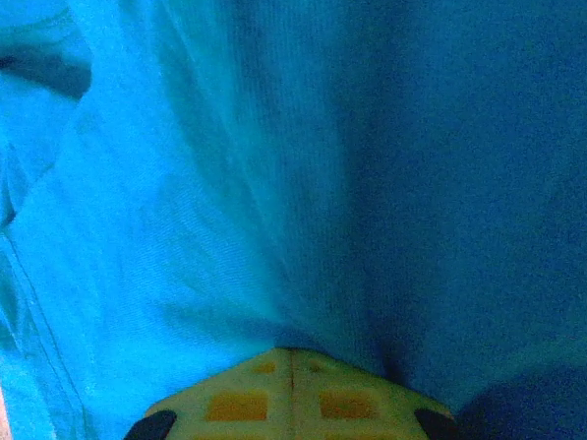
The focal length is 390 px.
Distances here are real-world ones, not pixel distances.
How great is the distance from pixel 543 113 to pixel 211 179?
0.064 meters

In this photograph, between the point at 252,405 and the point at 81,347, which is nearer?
the point at 252,405

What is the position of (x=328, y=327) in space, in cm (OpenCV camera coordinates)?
(0.7, 2.3, 8.1)

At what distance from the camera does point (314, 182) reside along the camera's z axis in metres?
0.076

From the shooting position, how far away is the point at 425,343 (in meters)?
0.075

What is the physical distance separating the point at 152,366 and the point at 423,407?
8.2 cm

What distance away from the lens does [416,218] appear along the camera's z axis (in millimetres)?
73

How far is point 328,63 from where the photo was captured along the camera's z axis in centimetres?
7.0

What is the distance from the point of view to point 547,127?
6.2cm

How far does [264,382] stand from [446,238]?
1.72 inches

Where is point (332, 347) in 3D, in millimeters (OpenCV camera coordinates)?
(8, 27, 81)

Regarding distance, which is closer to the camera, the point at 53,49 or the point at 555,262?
the point at 555,262

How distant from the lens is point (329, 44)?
0.069 m

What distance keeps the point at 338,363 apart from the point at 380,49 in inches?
2.41

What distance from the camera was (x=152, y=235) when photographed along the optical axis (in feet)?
0.330

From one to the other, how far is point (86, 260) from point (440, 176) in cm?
11.4

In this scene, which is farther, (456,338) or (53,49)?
(53,49)

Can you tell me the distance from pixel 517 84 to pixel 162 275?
0.289 ft

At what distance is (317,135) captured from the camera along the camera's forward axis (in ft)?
0.243

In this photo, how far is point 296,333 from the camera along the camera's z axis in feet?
0.280

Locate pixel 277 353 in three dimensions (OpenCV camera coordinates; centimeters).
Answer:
(-0.4, 3.0, 8.5)
